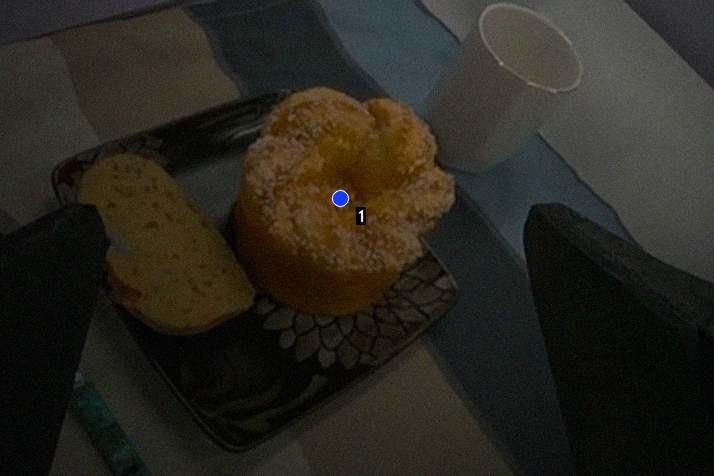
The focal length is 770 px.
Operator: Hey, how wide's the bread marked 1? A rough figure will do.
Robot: 0.11 m
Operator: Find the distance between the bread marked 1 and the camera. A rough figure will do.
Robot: 0.43 m
